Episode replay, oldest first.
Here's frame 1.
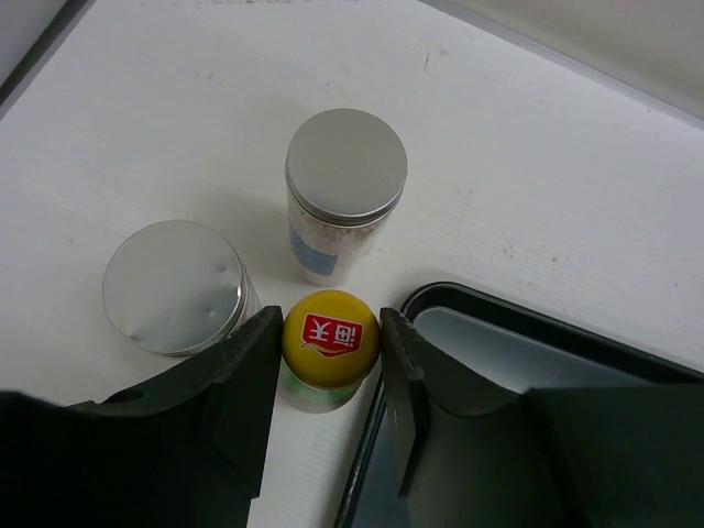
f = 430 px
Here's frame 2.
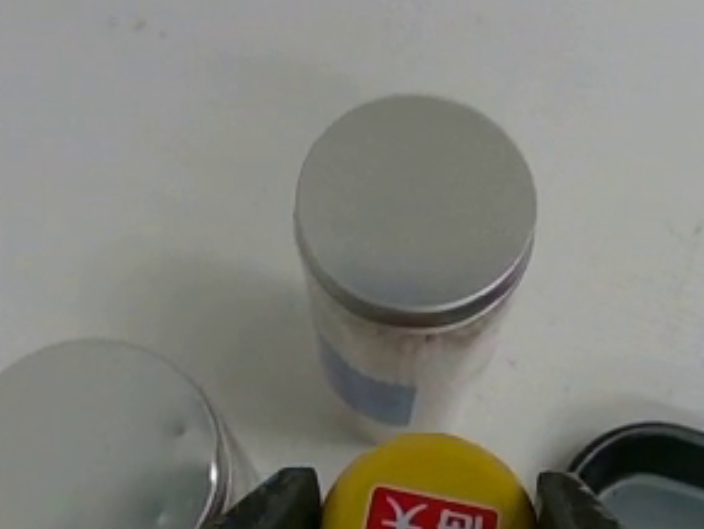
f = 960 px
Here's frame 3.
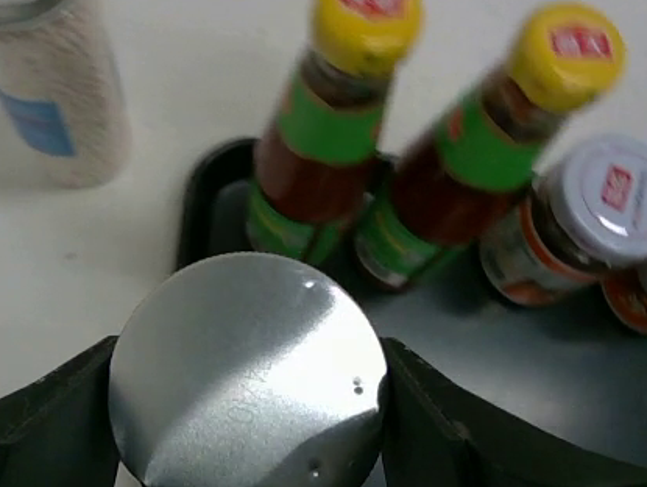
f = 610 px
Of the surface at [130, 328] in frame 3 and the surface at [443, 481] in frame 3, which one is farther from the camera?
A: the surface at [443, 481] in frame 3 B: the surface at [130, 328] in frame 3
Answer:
B
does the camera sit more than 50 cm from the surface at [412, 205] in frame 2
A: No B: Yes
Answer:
A
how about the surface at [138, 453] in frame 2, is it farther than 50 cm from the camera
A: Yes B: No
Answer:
B
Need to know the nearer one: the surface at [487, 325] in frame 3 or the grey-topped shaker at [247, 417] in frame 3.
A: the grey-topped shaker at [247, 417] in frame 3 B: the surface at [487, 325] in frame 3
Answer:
A
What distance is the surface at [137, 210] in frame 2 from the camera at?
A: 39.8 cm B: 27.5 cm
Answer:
A
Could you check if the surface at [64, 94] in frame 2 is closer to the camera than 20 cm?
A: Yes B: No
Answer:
B
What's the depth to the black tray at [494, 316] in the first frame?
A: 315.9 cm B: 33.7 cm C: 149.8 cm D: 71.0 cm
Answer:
B
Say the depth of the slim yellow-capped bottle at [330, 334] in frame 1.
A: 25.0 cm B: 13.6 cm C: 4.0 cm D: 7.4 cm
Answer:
B
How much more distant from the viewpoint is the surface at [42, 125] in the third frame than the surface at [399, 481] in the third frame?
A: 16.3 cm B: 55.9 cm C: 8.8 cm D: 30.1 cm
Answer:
A
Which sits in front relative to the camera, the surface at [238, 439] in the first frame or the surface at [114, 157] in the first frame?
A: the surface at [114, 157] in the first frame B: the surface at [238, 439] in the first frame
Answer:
B
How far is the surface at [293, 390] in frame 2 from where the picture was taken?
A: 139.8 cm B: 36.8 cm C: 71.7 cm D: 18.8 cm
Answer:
B
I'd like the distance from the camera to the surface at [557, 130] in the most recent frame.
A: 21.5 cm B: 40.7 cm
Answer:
A
